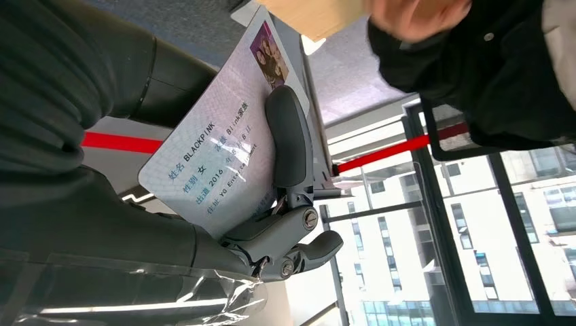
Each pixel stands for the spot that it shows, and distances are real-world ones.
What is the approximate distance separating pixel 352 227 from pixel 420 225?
840mm

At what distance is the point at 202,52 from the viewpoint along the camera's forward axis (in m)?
1.741

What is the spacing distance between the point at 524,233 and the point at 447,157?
2.480 metres

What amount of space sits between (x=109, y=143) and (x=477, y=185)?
3.279 metres

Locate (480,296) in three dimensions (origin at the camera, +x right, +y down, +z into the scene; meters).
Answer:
(1.860, 1.246, 2.783)

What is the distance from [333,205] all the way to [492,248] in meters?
1.861

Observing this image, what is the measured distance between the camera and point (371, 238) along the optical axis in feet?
12.062

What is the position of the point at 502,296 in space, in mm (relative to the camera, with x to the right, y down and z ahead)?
(2002, 1202, 2684)

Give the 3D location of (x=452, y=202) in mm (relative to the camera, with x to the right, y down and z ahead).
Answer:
(1750, 372, 3072)

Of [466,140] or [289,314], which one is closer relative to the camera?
[466,140]

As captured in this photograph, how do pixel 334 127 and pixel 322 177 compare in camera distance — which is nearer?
pixel 322 177

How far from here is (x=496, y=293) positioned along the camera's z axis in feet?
8.915

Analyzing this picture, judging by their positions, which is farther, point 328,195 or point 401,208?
point 401,208

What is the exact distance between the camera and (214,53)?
1770mm

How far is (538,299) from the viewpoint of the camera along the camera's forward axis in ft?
8.286

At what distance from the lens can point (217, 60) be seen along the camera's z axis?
6.051ft

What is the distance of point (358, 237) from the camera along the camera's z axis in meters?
3.771

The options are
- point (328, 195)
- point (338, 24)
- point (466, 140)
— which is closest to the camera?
point (338, 24)

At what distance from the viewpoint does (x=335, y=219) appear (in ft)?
13.015

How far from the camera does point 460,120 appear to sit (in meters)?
0.924

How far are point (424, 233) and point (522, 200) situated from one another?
0.995m

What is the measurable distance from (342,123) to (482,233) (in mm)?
1868

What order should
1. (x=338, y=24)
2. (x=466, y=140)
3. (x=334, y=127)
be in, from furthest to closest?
1. (x=334, y=127)
2. (x=466, y=140)
3. (x=338, y=24)
